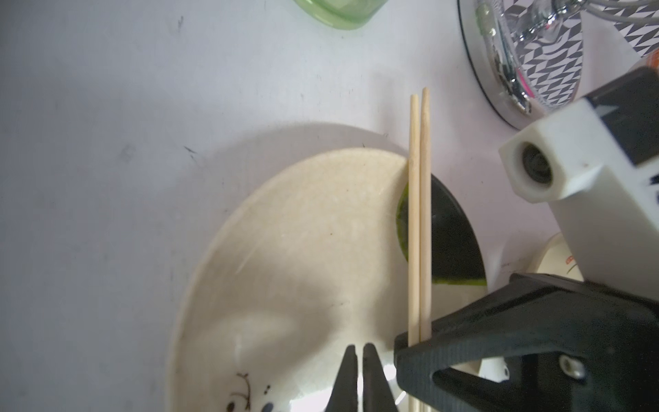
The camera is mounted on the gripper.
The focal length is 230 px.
Looking through the camera, the surface at (262, 124) is about 10.4 centimetres away.
The surface at (135, 203) lies at roughly 8.2 centimetres from the camera.
The cream round plate seen at (303, 250) lies at roughly 10.5 centimetres from the camera.
As the crow flies, the cream round plate seen at (303, 250) to the surface at (135, 203) is 6.3 centimetres.
